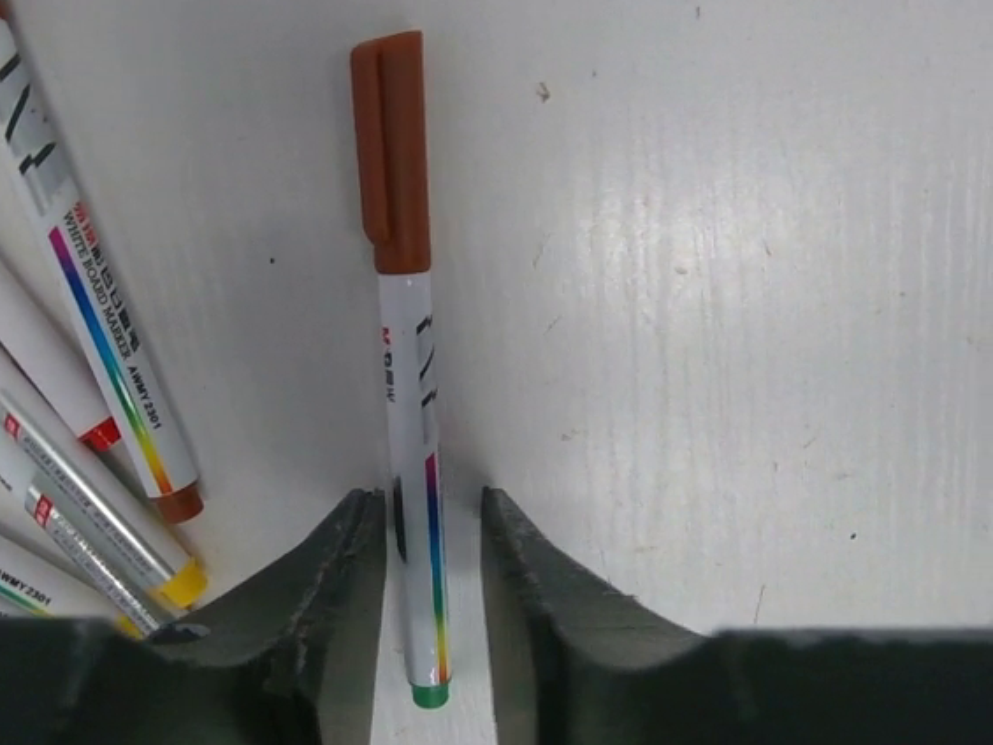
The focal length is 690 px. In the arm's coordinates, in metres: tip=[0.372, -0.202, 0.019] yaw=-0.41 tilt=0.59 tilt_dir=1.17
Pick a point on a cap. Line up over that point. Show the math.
Cap: pixel (385, 65)
Going straight down, the gripper lands at: (431, 503)
Gap right in the image ≈ -0.008 m
Gap up in the image ≈ 0.085 m
Image right, in the arm's axes = (cos(yaw), sin(yaw)) = (cos(-0.41), sin(-0.41)) = (0.917, -0.399)
Image up, in the arm's axes = (-sin(yaw), cos(yaw)) = (0.399, 0.917)
Move = gap right × image right + gap up × image up = -0.008 × (0.917, -0.399) + 0.085 × (0.399, 0.917) = (0.027, 0.081) m
Goal = tip + move = (0.372, -0.202) + (0.027, 0.081) = (0.399, -0.121) m
Length of the move = √(0.027² + 0.081²) = 0.085 m
Already lined up (within 0.02 m)? 0.085 ≥ 0.02, so no
